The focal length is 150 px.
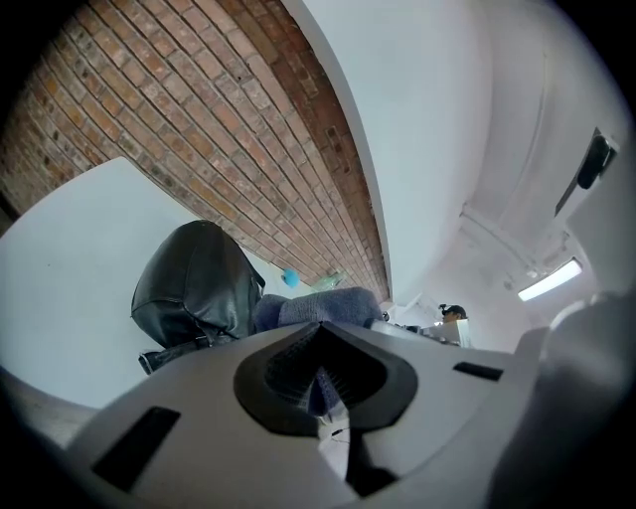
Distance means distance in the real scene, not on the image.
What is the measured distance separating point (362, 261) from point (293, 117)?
1191 millimetres

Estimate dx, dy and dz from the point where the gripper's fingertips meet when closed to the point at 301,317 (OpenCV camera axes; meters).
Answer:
(-0.022, 0.005, 0.017)

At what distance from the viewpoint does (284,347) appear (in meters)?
0.072

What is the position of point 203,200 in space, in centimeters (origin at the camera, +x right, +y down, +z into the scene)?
(-43.5, -19.6, 47.1)

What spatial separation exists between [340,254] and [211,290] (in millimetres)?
958

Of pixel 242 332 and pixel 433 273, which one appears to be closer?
pixel 242 332

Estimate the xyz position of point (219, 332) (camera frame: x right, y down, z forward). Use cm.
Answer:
(-16.8, 13.8, 21.0)

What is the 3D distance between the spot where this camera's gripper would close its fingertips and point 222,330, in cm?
22.2

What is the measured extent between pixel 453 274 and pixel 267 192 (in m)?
3.639

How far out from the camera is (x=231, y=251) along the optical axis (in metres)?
0.351

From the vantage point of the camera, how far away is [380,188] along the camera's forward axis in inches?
25.65

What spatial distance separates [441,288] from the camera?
2720mm

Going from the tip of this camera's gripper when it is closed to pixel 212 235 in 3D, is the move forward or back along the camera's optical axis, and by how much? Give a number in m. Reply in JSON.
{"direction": "forward", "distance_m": 0.194}

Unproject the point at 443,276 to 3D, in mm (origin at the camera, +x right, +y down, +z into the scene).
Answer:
(2755, 551, 2690)

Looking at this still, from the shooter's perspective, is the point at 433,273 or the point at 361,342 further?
the point at 433,273

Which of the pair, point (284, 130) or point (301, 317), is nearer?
point (301, 317)

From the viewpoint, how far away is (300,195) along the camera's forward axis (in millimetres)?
659

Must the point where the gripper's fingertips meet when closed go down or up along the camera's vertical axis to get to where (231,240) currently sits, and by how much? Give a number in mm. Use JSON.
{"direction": "up", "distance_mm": 87}

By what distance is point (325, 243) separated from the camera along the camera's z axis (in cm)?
95.0

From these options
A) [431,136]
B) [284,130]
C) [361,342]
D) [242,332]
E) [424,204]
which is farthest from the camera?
[424,204]

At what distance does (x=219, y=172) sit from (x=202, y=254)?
0.367 m

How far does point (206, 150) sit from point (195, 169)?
0.076 m

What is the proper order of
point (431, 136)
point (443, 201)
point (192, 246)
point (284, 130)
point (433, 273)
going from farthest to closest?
point (433, 273)
point (443, 201)
point (431, 136)
point (284, 130)
point (192, 246)

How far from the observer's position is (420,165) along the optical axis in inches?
26.08

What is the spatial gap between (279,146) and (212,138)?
0.787 feet

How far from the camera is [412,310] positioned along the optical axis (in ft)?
12.989

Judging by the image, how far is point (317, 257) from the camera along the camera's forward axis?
1.006 m
